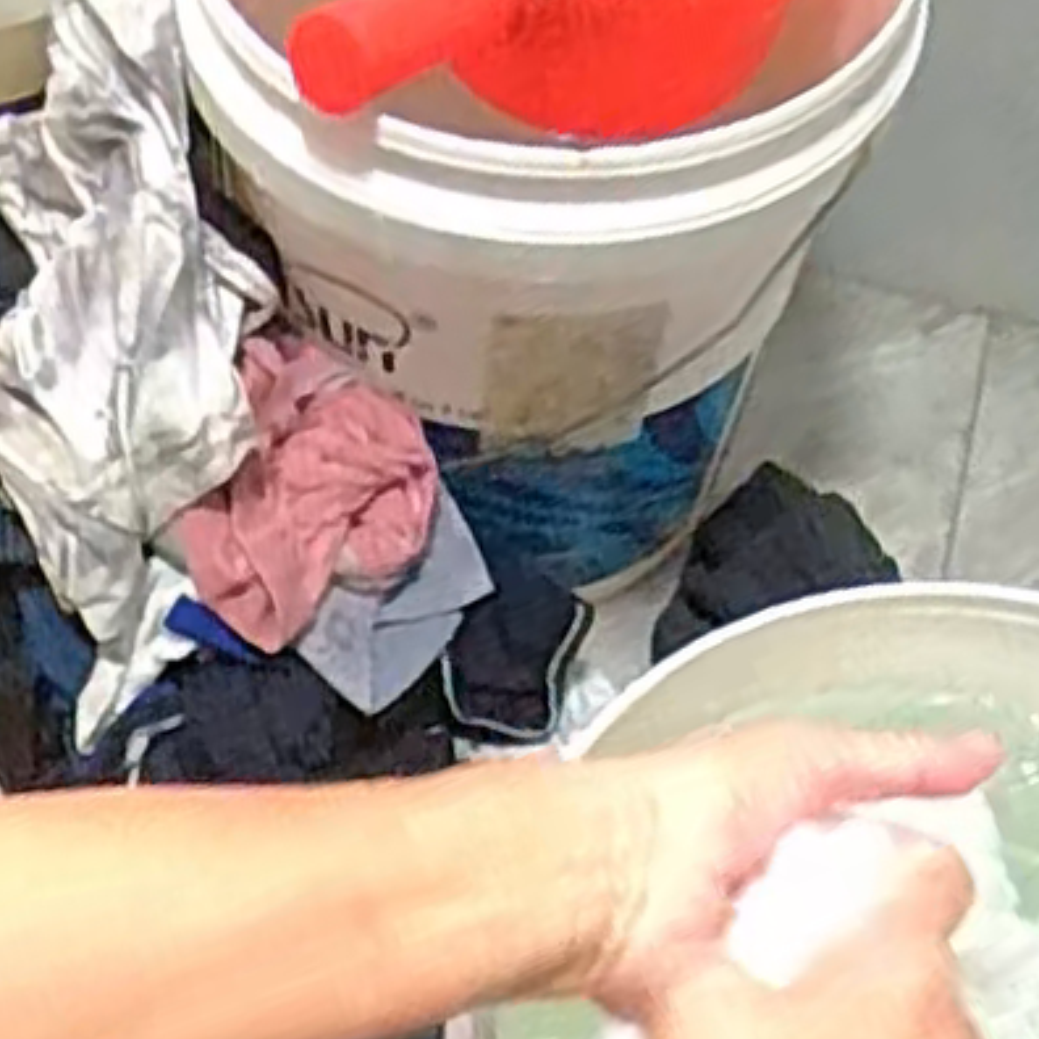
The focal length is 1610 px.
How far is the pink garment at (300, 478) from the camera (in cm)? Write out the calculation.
Edge pixels: (359, 375), (249, 643)
Actual size ≈ 12.6 cm
Apparent size = √((359 − 249)² + (643 − 375)²) = 290 px
Distance = focal length × actual size ÷ apparent size = 1610 × 12.6 ÷ 290 = 70.0 cm
